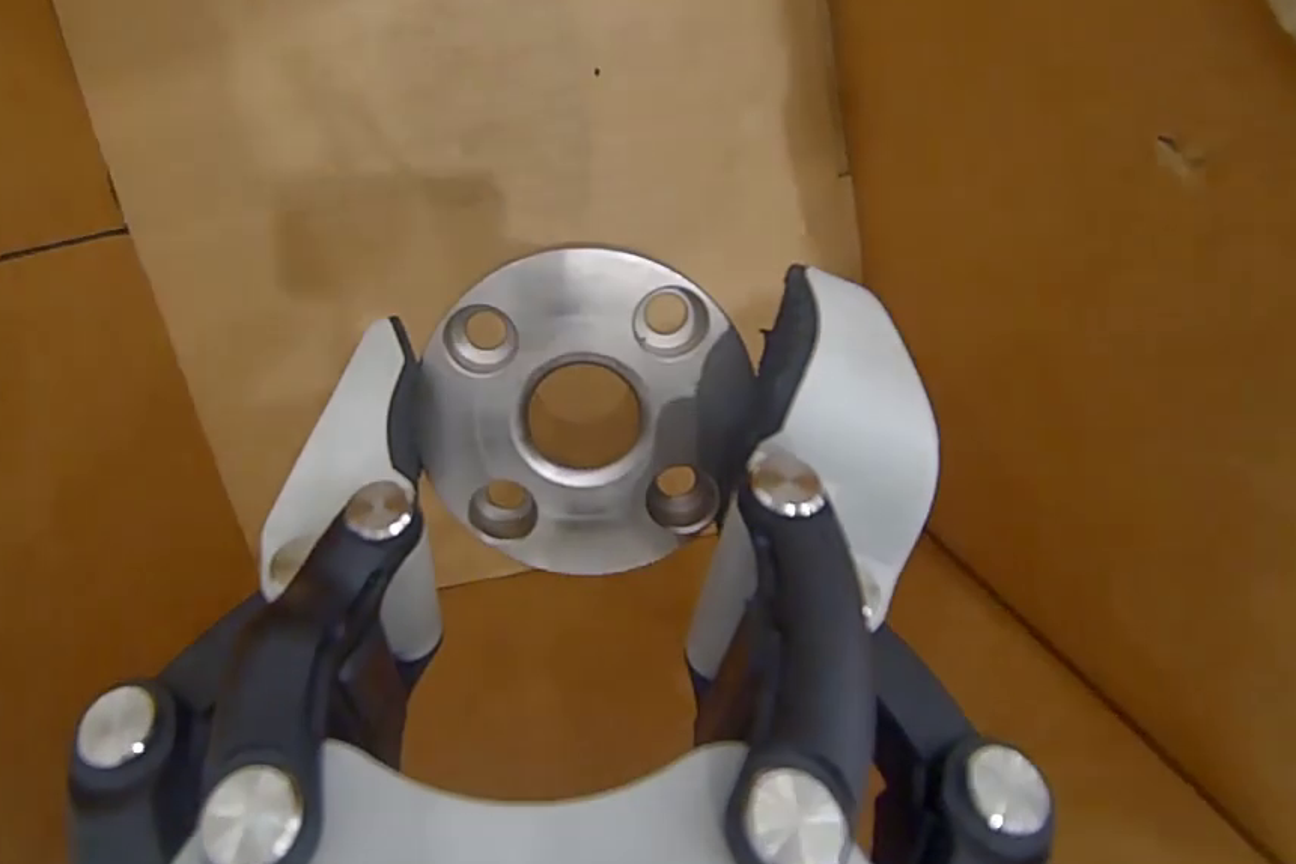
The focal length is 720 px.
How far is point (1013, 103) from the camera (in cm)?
14.1
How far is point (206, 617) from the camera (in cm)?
20.9
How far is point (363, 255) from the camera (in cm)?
21.8
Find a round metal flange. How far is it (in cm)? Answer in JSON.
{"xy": [622, 313], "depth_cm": 11.1}
